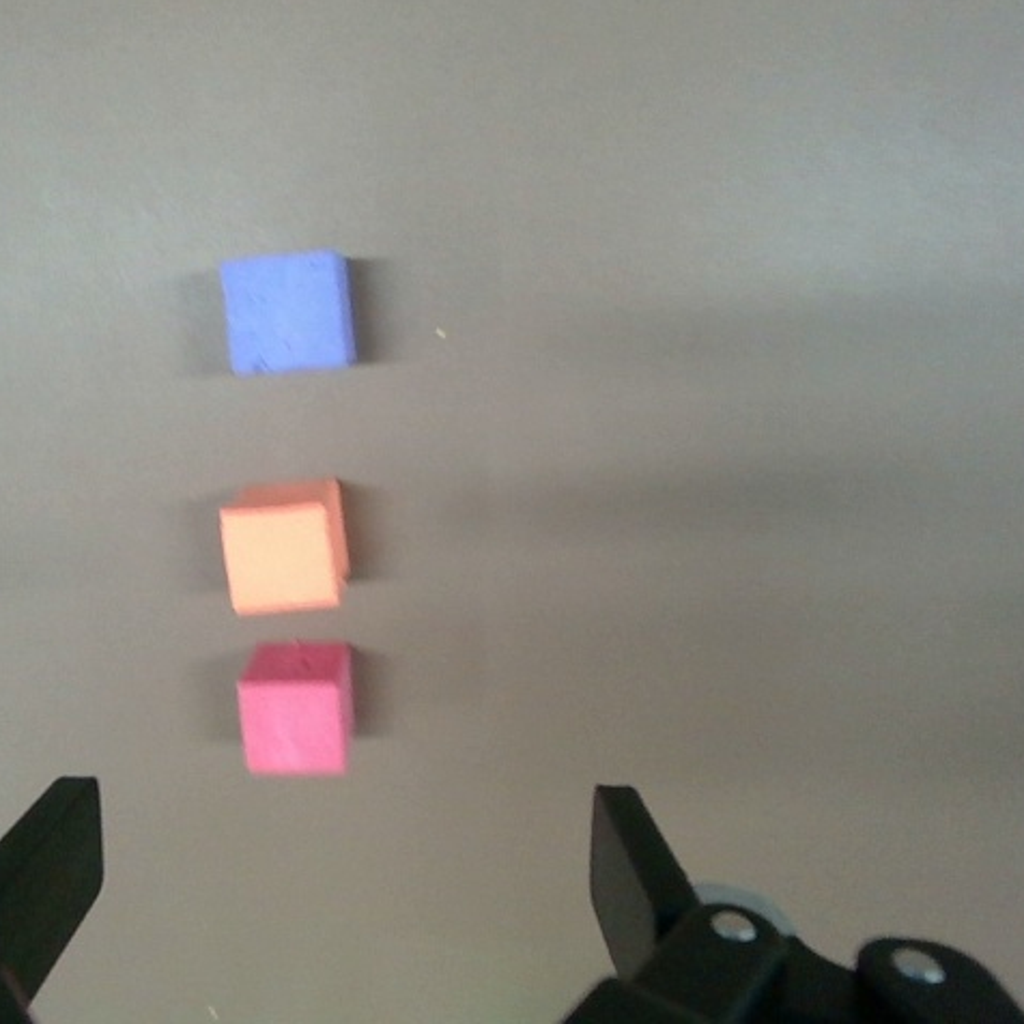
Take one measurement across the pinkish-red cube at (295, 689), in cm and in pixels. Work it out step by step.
Physical size ≈ 8.3 cm
Edges: (295, 642), (295, 775)
Size in the image = 775 − 642 = 133 px
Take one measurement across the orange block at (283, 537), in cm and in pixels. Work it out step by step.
Physical size ≈ 7.5 cm
Edges: (278, 485), (291, 612)
Size in the image = √((291 − 278)² + (612 − 485)²) = 128 px
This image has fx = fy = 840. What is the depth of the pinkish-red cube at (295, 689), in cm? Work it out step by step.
Depth = focal length × physical size / size in the image = 840 × 8.3 / 133 = 52.4 cm
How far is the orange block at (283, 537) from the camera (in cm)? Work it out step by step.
Depth = focal length × physical size / size in the image = 840 × 7.5 / 128 = 49.2 cm
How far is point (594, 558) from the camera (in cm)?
52.5
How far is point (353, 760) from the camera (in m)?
0.568
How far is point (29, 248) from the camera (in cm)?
48.8
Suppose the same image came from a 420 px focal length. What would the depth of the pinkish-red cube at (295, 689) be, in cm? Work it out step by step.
Depth = focal length × physical size / size in the image = 420 × 8.3 / 133 = 26.2 cm
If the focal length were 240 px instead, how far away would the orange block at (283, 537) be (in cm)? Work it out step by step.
Depth = focal length × physical size / size in the image = 240 × 7.5 / 128 = 14.1 cm
